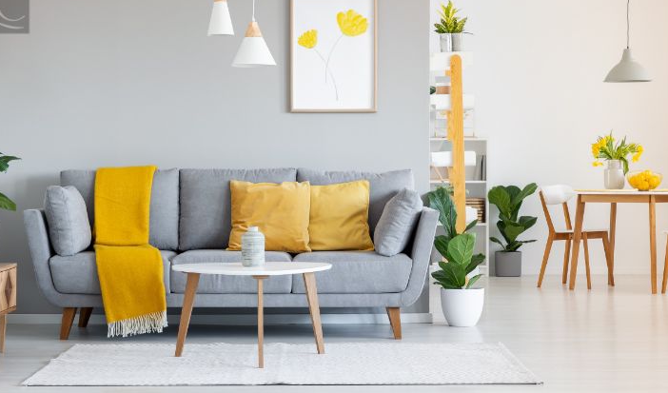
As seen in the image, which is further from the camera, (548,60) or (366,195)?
(548,60)

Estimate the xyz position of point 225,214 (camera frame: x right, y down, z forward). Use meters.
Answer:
(-0.64, 0.11, 5.40)

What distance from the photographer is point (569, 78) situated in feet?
28.3

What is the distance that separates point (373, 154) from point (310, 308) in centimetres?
153

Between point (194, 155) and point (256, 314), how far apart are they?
1.03 m

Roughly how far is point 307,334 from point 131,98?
5.88ft

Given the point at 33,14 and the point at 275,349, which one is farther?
the point at 33,14

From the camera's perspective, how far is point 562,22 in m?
8.62

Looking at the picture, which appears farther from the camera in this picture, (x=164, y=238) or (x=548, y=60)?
(x=548, y=60)

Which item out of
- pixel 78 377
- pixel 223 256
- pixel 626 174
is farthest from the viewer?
pixel 626 174

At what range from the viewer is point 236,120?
564 cm

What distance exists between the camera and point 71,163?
560 cm

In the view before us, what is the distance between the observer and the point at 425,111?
18.5 feet

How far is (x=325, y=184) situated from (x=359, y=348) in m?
1.17

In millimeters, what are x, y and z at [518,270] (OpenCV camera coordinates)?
(1680, 677, 8450)

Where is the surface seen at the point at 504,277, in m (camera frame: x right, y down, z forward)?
(1.55, 0.73, 8.40)

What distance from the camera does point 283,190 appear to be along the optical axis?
527cm

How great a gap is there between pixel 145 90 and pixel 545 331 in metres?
2.75

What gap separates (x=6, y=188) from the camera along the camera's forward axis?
219 inches

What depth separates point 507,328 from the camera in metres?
5.31

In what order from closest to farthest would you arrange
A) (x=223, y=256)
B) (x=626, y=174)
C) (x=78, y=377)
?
(x=78, y=377) < (x=223, y=256) < (x=626, y=174)

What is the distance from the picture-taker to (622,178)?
7429 millimetres

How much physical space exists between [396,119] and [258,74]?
0.89 metres
